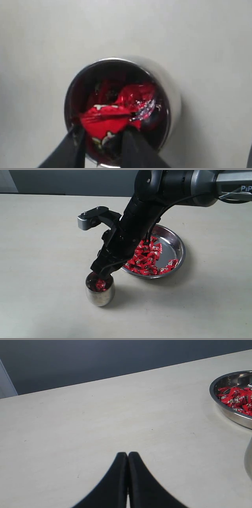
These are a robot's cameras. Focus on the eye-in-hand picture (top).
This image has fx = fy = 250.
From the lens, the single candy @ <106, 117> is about 12 cm away.
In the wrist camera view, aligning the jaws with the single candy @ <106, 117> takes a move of 0 cm to the right and 1 cm up.
